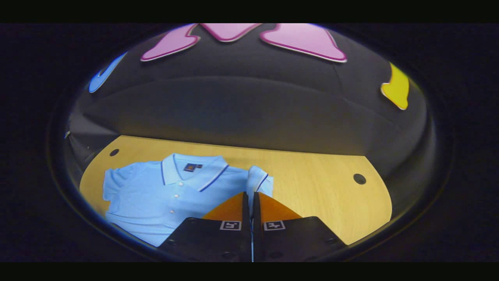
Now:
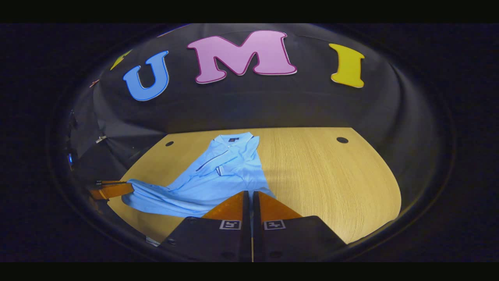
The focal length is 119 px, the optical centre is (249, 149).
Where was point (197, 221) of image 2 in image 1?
on the gripper
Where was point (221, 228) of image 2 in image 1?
on the gripper
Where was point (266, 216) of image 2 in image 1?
on the gripper
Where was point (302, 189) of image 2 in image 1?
hidden
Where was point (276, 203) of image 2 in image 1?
on the gripper
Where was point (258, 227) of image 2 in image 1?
on the gripper
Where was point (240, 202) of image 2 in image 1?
on the gripper
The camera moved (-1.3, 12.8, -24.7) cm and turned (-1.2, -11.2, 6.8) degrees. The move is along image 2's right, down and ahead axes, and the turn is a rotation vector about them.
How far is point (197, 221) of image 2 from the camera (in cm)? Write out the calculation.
In image 1: it moves with the camera, so can't triangulate
Depth ≈ 6.6 cm
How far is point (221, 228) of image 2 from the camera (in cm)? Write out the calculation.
In image 1: it moves with the camera, so can't triangulate
Depth ≈ 6.1 cm
